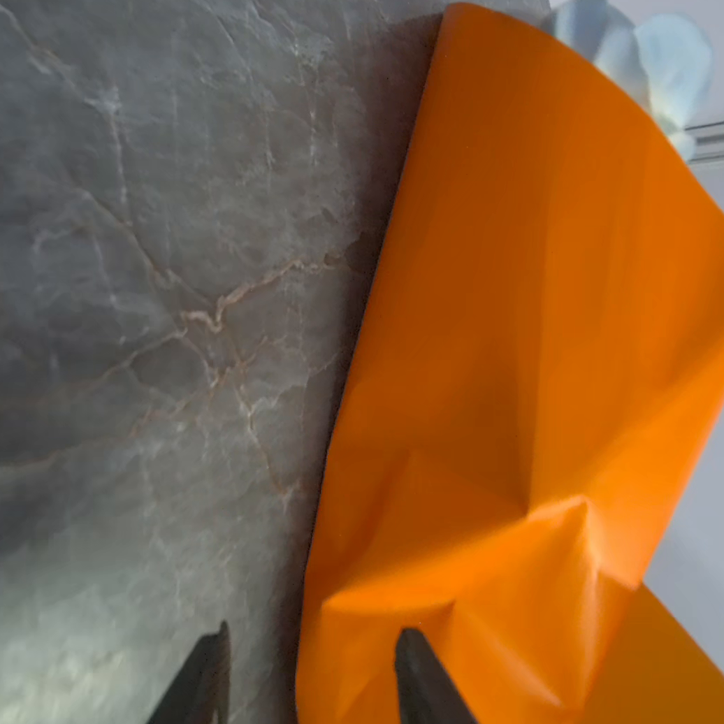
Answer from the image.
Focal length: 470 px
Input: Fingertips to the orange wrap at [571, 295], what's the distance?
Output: 11.0 cm
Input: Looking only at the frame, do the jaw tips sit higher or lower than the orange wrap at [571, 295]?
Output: lower
